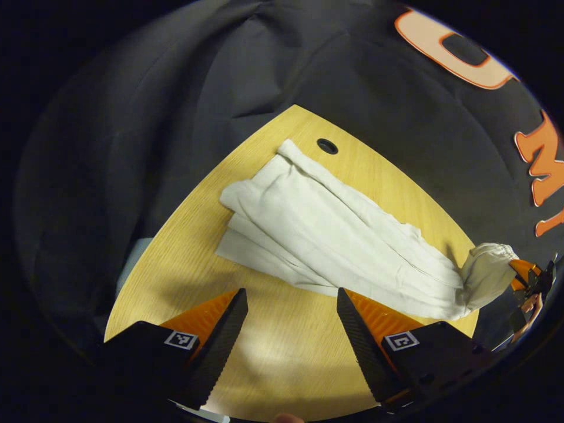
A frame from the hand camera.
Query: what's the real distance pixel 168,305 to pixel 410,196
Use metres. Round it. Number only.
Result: 0.59
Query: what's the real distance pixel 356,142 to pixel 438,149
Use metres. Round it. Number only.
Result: 0.26
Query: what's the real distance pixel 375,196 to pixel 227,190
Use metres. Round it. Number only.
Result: 0.31
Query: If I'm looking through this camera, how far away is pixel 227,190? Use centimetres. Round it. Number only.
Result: 23
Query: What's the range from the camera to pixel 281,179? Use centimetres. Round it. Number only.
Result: 28
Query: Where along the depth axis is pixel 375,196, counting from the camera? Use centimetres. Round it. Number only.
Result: 37
